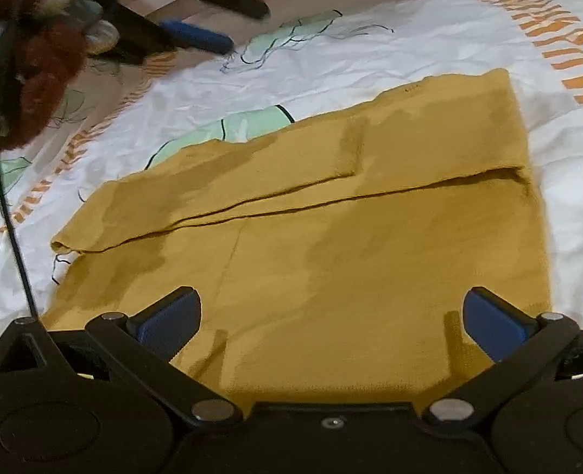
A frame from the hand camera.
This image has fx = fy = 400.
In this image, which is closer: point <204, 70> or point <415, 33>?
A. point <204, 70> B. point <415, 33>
B
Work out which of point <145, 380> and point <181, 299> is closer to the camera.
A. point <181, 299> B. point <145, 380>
B
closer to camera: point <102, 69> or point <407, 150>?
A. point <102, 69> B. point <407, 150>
B
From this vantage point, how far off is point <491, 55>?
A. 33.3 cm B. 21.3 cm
A
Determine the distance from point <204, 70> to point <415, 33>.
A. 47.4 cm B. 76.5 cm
A
